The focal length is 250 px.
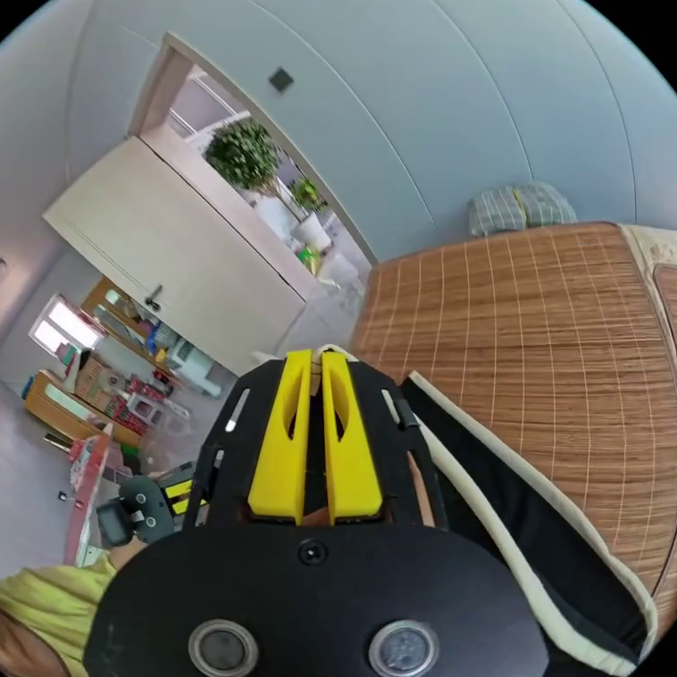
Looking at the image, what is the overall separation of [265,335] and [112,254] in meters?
1.272

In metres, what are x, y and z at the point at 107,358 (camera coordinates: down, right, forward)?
(0.198, -3.402, 2.708)

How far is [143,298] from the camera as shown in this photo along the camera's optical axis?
129.8 centimetres

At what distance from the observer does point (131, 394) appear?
9.235 feet

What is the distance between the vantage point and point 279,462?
0.066 m

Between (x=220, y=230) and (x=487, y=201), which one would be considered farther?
(x=220, y=230)

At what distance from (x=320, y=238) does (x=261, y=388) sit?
8.951 feet

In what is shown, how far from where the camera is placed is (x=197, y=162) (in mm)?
1494

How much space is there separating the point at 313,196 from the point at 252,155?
3.013ft

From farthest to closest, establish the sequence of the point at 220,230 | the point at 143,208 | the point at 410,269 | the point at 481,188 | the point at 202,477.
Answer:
the point at 220,230 > the point at 143,208 > the point at 481,188 > the point at 410,269 > the point at 202,477

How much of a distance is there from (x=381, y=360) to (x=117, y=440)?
13.567 ft

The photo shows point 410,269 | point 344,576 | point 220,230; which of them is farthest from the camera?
point 220,230

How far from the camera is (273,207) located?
2.608m

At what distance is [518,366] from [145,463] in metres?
3.684

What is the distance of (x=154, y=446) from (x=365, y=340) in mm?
3274

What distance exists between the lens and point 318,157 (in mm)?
1076

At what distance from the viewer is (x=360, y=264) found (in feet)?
7.003

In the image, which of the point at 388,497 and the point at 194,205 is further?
the point at 194,205

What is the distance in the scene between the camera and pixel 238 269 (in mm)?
1788

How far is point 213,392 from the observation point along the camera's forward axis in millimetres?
2006

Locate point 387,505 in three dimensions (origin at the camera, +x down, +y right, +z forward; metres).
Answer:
(0.044, 0.014, 0.057)

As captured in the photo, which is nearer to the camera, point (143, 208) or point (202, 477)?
point (202, 477)

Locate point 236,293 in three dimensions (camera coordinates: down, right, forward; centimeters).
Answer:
(-35.2, -76.3, 177.3)
